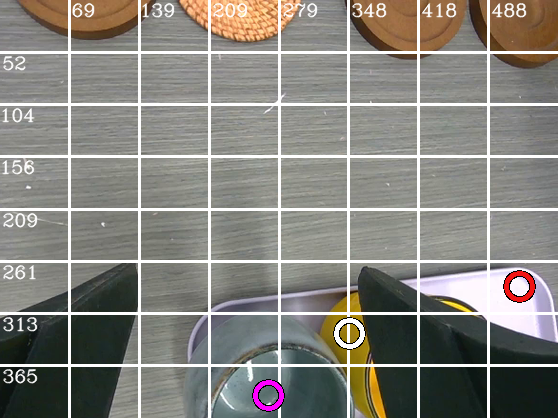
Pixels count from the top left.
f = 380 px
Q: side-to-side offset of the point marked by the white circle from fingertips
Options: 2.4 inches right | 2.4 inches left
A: 2.4 inches right
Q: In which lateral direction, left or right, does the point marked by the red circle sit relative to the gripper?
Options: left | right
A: right
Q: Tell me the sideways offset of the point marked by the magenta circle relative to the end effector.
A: 0.5 inches right.
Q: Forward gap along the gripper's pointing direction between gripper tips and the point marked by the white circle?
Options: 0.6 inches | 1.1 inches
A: 0.6 inches
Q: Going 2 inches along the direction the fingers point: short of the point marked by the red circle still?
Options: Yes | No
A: Yes
